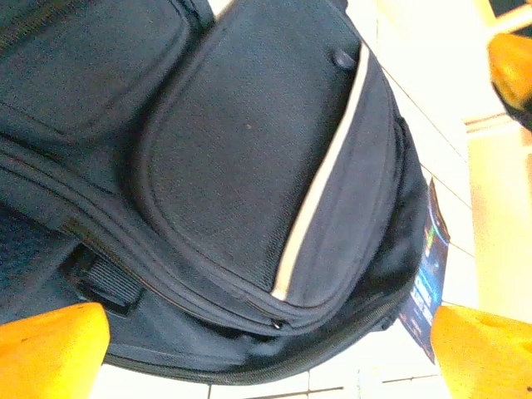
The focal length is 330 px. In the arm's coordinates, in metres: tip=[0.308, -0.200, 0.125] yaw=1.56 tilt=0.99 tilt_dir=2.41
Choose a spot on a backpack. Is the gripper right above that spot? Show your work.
Backpack: at (213, 180)
Going straight down, the gripper lands at: (139, 303)
Error right in the image ≈ 0.023 m
Error up in the image ≈ 0.059 m
Image right, in the arm's axes = (cos(yaw), sin(yaw)) = (cos(1.56), sin(1.56)) = (0.011, 1.000)
Image up, in the arm's axes = (-sin(yaw), cos(yaw)) = (-1.000, 0.011)
Move = error right × image right + error up × image up = 0.023 × (0.011, 1.000) + 0.059 × (-1.000, 0.011) = (-0.059, 0.024) m
Goal = tip + move = (0.308, -0.200) + (-0.059, 0.024) = (0.249, -0.176) m
Length of the move = √((-0.059)² + 0.024²) = 0.064 m
Lined up (within 0.02 m)? 0.064 ≥ 0.02, so no
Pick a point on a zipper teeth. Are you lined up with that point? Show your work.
Zipper teeth: at (28, 22)
Going straight down, the gripper lands at: (139, 303)
Error right in the image ≈ -0.059 m
Error up in the image ≈ 0.103 m
Image right, in the arm's axes = (cos(yaw), sin(yaw)) = (cos(1.56), sin(1.56)) = (0.011, 1.000)
Image up, in the arm's axes = (-sin(yaw), cos(yaw)) = (-1.000, 0.011)
Move = error right × image right + error up × image up = -0.059 × (0.011, 1.000) + 0.103 × (-1.000, 0.011) = (-0.104, -0.058) m
Goal = tip + move = (0.308, -0.200) + (-0.104, -0.058) = (0.204, -0.258) m
Length of the move = √((-0.104)² + (-0.058)²) = 0.119 m
Lined up (within 0.02 m)? 0.119 ≥ 0.02, so no
